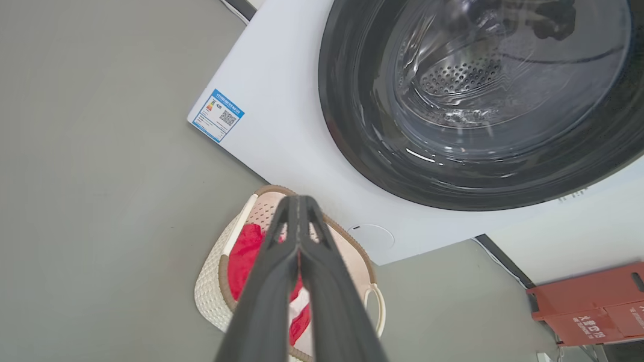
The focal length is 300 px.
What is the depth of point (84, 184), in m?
0.47
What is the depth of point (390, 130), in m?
0.51
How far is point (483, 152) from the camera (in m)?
0.53
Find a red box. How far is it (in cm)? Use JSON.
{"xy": [603, 305], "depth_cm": 132.0}
